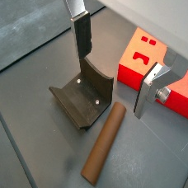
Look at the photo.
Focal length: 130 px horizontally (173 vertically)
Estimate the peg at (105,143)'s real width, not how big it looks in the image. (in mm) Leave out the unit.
33
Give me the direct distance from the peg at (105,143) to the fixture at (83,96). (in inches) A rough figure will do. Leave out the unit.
5
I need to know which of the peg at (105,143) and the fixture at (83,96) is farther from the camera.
fixture
